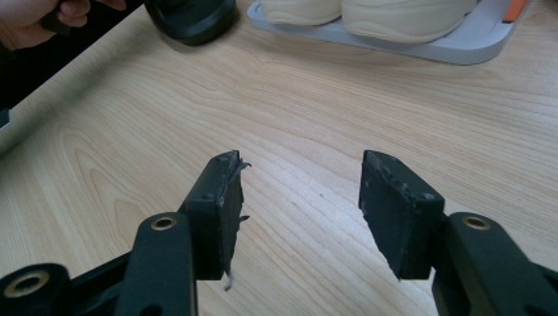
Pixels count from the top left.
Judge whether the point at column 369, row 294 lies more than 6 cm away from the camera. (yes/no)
yes

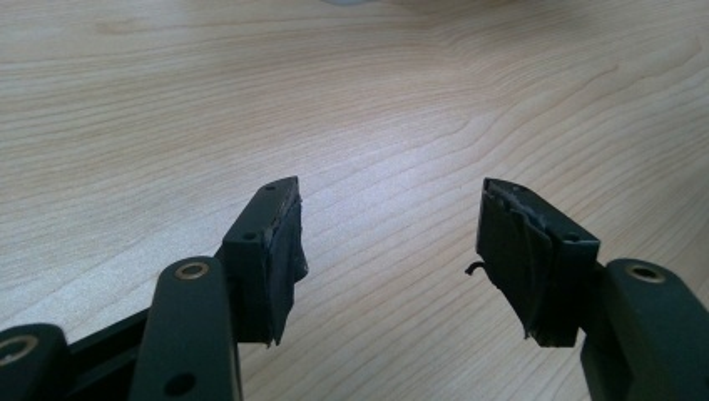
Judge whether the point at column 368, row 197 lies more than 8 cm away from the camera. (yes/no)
yes

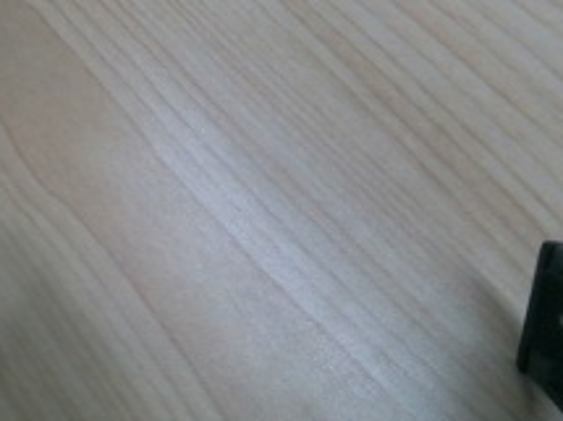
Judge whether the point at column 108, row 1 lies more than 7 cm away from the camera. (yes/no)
yes

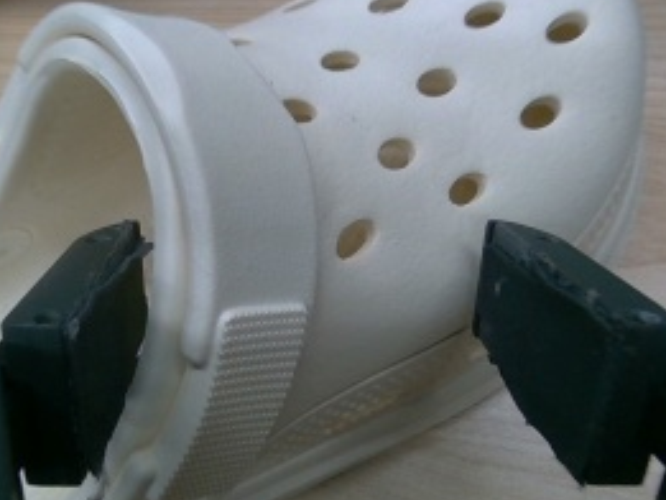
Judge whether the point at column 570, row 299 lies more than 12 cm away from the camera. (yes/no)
no

